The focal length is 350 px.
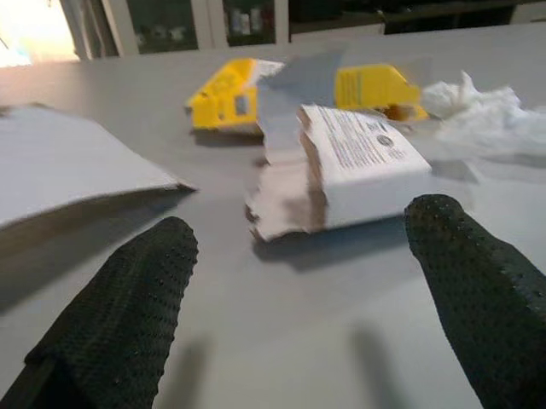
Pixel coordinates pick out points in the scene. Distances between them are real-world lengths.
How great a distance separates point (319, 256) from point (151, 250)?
130mm

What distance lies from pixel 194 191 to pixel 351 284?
13.5 centimetres

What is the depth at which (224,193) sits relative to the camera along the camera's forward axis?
250mm

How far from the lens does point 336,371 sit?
0.141 m

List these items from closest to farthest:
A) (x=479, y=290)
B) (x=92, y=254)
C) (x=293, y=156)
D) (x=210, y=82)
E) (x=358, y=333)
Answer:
(x=479, y=290) < (x=358, y=333) < (x=92, y=254) < (x=293, y=156) < (x=210, y=82)

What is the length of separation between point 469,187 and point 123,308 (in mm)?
246

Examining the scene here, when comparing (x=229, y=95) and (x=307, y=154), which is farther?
(x=229, y=95)

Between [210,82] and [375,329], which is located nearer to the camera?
[375,329]

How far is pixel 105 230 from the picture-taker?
8.79 inches

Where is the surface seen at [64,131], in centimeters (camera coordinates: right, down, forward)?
(-15.3, -5.5, 25.1)

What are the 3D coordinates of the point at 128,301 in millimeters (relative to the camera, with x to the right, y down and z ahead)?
(-27, 17, 64)

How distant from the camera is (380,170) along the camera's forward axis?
0.176 meters

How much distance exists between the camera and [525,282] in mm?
62

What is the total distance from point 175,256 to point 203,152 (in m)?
0.228

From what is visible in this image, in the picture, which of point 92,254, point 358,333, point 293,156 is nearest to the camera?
point 358,333

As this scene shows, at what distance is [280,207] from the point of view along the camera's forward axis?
0.209 m

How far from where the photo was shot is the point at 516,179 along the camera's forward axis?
247 millimetres

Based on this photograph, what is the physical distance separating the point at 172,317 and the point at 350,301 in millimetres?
106

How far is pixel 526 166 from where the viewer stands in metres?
0.259

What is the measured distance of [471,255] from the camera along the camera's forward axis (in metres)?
0.071

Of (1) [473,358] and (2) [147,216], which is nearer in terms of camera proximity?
(1) [473,358]

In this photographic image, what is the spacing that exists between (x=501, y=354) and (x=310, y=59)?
0.739ft

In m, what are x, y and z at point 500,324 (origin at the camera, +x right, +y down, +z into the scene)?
(0.041, 0.021, 0.063)
